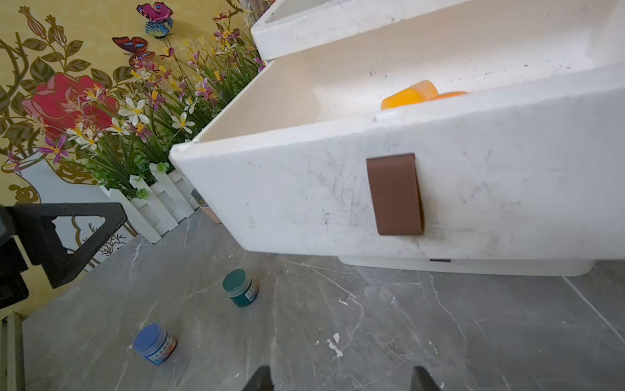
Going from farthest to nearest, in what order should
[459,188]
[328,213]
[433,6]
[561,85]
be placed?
[433,6] > [328,213] > [459,188] > [561,85]

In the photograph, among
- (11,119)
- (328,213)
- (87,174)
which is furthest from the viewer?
(87,174)

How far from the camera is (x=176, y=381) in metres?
0.32

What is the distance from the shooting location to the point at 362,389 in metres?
0.25

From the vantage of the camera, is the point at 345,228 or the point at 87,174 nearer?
the point at 345,228

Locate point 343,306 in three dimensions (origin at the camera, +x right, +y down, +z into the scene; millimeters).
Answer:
(35, 115, 316)

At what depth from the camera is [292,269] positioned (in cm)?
38.5

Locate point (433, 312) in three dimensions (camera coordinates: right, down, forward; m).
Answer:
(0.121, 0.108, 0.277)

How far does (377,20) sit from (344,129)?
13.1cm

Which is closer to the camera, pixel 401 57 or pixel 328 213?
pixel 328 213

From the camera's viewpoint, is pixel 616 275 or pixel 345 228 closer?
pixel 345 228

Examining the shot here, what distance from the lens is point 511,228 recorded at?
0.12m

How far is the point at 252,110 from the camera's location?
222 millimetres

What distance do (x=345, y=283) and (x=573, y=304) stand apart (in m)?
0.22

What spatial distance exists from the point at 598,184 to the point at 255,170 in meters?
0.15

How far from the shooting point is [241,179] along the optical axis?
0.544 feet

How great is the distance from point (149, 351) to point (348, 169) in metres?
0.33

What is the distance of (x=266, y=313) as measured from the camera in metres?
0.34

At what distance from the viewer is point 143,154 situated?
52.9 cm

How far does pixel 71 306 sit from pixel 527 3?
665mm

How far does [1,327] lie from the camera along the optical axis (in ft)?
1.70

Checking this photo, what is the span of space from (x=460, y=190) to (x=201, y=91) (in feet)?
1.77

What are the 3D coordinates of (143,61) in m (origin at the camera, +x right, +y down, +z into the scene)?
(-0.316, -0.233, 0.596)
